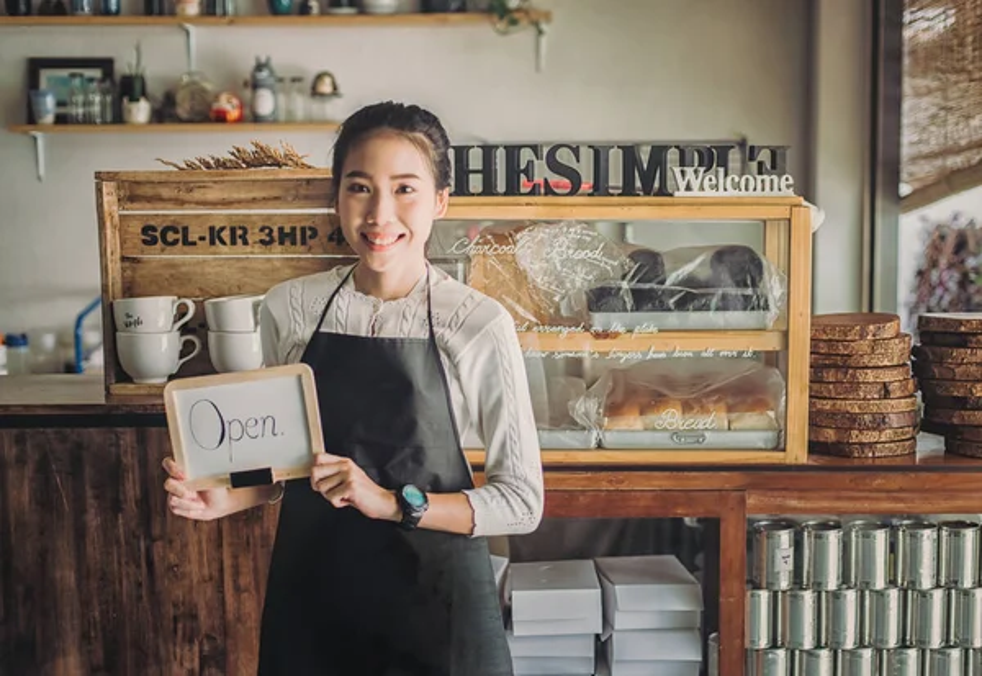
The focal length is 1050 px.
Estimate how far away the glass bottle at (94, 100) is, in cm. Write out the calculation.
Opposite edges: (93, 77), (93, 124)
Physical size ≈ 18.4 cm
Size in pixels = 124 − 77 = 47 px
Depth = focal length × physical size / size in pixels = 1050 × 18.4 / 47 = 411.1 cm
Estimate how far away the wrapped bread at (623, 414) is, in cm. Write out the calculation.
Opposite edges: (603, 421), (642, 422)
Physical size ≈ 7.0 cm
Size in pixels = √((642 − 603)² + (422 − 421)²) = 39 px
Depth = focal length × physical size / size in pixels = 1050 × 7.0 / 39 = 188.5 cm
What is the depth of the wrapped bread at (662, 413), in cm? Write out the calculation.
Opposite edges: (641, 413), (682, 413)
Physical size ≈ 7.3 cm
Size in pixels = 682 − 641 = 41 px
Depth = focal length × physical size / size in pixels = 1050 × 7.3 / 41 = 187.0 cm
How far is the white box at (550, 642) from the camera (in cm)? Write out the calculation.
Opposite edges: (509, 643), (595, 643)
Physical size ≈ 16.0 cm
Size in pixels = 595 − 509 = 86 px
Depth = focal length × physical size / size in pixels = 1050 × 16.0 / 86 = 195.3 cm
